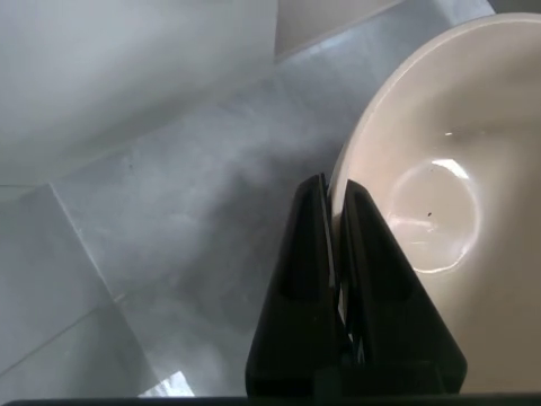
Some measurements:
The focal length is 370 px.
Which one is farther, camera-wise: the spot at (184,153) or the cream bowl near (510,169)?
It would be the spot at (184,153).
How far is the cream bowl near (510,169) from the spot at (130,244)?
I get 67.6 cm.
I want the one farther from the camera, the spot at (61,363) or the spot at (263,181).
My answer is the spot at (263,181).
